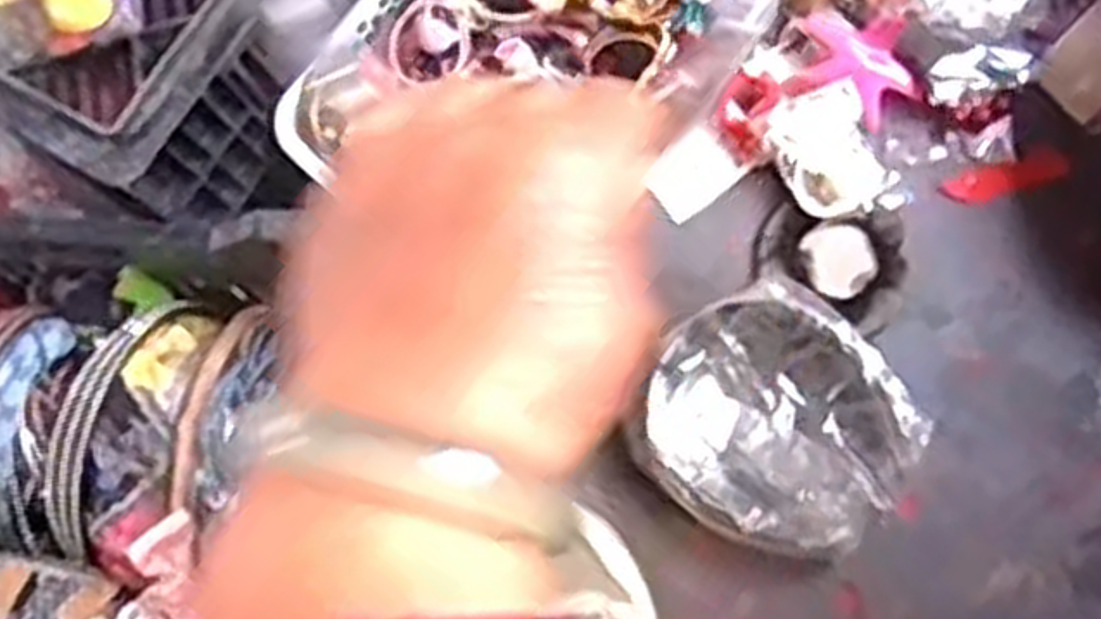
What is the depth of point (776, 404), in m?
0.783
